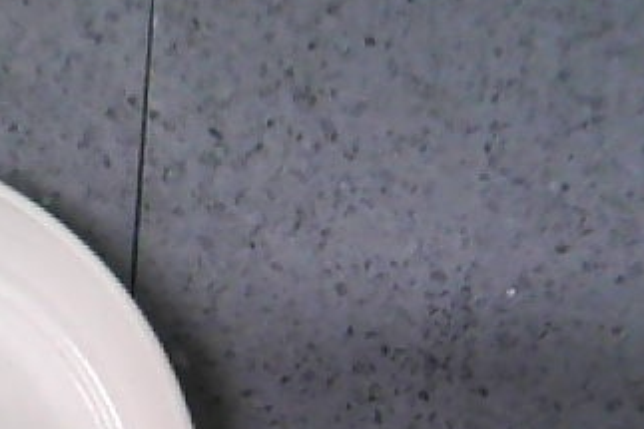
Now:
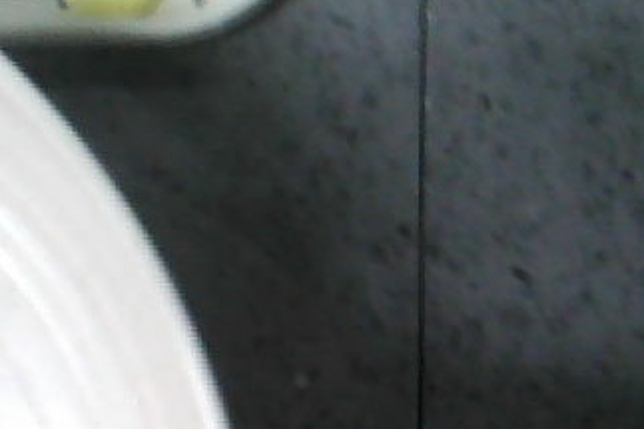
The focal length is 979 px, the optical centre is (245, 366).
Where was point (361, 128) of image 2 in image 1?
[106, 34]
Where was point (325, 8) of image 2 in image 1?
out of view
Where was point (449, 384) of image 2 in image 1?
[159, 204]
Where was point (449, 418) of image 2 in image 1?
[157, 228]
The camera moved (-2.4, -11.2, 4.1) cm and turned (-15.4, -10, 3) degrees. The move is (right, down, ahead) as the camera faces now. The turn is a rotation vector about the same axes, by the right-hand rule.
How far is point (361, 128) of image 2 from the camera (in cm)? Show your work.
Same point in image 1: (106, 34)
Lens distortion: small
Without the rotation = (106, 34) rotated by (15.4, 10, -3) degrees = (244, -287)
Shift in y = -287 - 128 = -415 px
Pixels from centre = -287 - 366 = -653 px
Depth = (focal length · move down - pixels from centre · move ahead) / shift = (979 · (-11.2) - (-653) · 4.1) / (-415) = (-10964.8 - (-2677.3)) / (-415) = -8287.5 / (-415) = 20.0 cm
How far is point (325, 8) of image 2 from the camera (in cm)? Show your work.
Same point in image 1: out of view, so can't triangulate
Depth ≈ 20.4 cm
